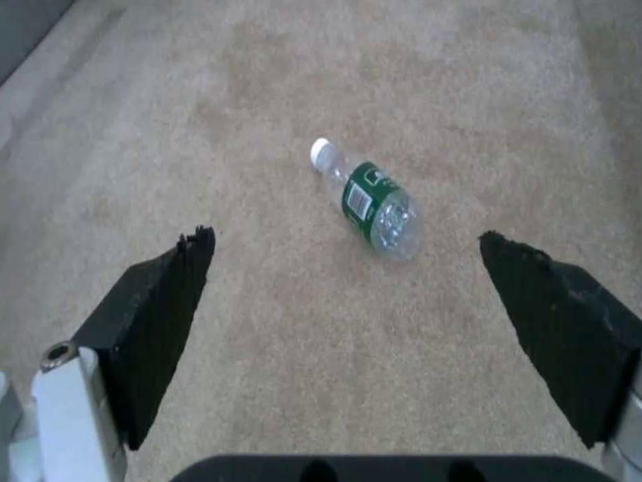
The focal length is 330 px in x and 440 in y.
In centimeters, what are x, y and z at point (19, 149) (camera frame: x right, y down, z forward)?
(-54.0, -12.3, 59.3)

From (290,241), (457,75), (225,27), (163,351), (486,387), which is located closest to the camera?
(163,351)

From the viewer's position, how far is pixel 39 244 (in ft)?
1.567

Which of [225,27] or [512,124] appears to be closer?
[512,124]

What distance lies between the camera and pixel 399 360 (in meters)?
0.329

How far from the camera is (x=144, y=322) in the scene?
0.076 meters

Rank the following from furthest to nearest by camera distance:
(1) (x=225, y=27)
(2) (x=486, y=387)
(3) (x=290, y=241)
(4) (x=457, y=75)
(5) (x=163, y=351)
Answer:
1. (1) (x=225, y=27)
2. (4) (x=457, y=75)
3. (3) (x=290, y=241)
4. (2) (x=486, y=387)
5. (5) (x=163, y=351)

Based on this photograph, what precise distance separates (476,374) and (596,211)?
213 mm

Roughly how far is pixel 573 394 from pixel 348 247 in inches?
12.58

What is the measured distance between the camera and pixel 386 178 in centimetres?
35.9

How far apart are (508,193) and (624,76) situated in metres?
0.243

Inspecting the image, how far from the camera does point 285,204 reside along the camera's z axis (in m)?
0.446

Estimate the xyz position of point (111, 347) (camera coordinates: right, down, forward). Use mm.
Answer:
(-42, 16, 66)

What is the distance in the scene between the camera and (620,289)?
1.078ft

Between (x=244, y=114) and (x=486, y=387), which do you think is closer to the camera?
(x=486, y=387)

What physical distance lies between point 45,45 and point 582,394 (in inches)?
41.14

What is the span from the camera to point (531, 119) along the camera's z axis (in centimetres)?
45.0

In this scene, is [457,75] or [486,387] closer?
[486,387]

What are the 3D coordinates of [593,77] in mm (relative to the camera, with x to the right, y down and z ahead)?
(390, -175, 467)

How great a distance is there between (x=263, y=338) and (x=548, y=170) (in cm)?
37.9

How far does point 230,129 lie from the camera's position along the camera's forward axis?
53.6 cm

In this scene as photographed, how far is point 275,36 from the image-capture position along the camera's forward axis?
2.116 feet

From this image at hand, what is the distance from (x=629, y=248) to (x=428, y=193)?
21.1 centimetres
